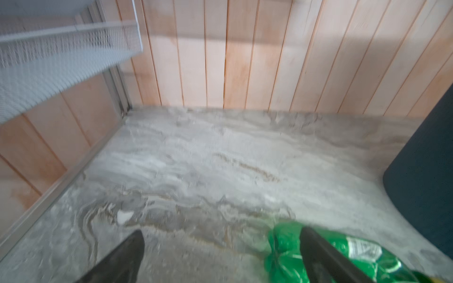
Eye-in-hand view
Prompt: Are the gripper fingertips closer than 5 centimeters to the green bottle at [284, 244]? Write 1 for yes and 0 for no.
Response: 0

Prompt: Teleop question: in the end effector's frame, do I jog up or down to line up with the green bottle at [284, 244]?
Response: down

